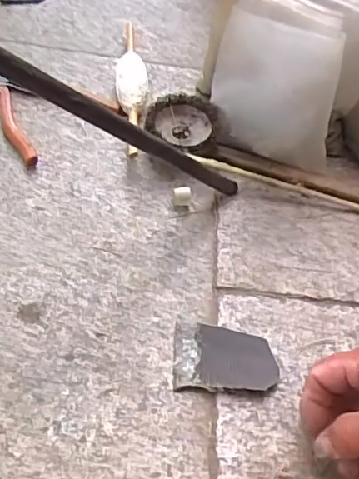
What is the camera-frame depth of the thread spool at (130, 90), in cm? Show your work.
Edge pixels: (127, 22), (137, 155)
True size parallel to the image plane ~ 14.3 cm
Apparent size = sqrt((137 - 127)**2 + (155 - 22)**2) = 133 px
Focal length ~ 570 px
Depth = focal length * true size / apparent size = 570 * 14.3 / 133 = 61.3 cm
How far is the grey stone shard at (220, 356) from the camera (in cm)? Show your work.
Edge pixels: (173, 365), (279, 368)
True size parallel to the image plane ~ 7.7 cm
Apparent size = sqrt((279 - 173)**2 + (368 - 365)**2) = 106 px
Depth = focal length * true size / apparent size = 570 * 7.7 / 106 = 41.4 cm
